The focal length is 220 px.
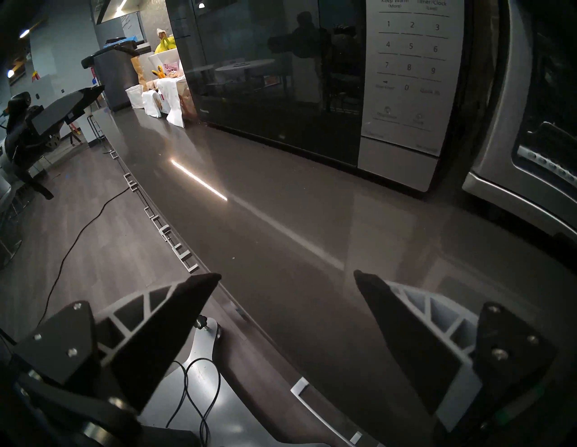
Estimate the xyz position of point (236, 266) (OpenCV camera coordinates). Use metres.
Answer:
(-0.044, 0.044, 0.196)

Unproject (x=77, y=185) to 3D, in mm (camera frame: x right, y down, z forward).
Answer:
(-2761, -433, 2467)

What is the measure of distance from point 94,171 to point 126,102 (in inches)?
98.38

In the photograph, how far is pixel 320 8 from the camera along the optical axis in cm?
17.9

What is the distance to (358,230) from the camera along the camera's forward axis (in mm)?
210

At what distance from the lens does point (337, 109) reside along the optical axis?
0.239 m

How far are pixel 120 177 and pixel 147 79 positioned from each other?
2148 mm

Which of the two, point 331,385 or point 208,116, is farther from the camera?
point 208,116

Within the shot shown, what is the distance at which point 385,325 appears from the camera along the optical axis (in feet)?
0.277

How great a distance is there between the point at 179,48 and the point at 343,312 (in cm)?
54.3

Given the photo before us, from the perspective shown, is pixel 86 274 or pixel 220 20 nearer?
pixel 220 20

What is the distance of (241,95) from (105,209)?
228.4 cm

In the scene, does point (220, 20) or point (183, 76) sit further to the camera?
point (183, 76)

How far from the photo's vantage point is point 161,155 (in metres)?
0.409

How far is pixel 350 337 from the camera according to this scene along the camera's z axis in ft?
0.465

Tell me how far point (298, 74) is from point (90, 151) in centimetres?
505.1

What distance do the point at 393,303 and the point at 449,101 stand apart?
0.574 ft

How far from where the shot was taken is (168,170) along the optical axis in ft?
1.170

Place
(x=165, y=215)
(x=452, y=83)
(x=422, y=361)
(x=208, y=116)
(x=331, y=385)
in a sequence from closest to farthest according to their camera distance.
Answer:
(x=422, y=361) < (x=331, y=385) < (x=452, y=83) < (x=165, y=215) < (x=208, y=116)

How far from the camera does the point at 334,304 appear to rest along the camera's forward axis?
6.30 inches

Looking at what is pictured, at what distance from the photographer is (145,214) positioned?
1.737 m

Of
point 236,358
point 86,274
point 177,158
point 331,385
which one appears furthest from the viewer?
point 86,274

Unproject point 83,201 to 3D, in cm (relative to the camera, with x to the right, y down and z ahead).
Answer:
(-223.9, -18.4, 209.9)
